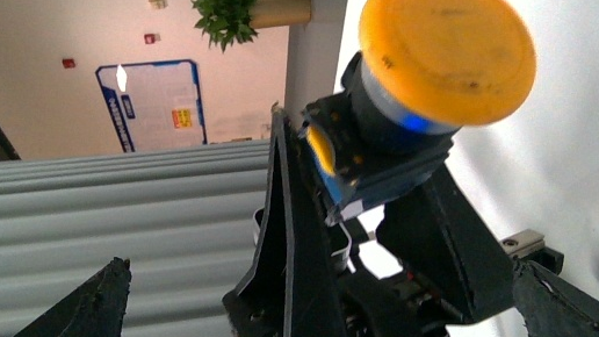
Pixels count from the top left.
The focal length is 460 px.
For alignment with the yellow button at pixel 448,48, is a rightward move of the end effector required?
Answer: yes
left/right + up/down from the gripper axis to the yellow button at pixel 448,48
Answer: Right: 2.6 cm, up: 4.5 cm.
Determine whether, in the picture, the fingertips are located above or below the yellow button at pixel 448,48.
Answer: Below.
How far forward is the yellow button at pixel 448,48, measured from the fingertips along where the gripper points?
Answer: 1.4 cm.
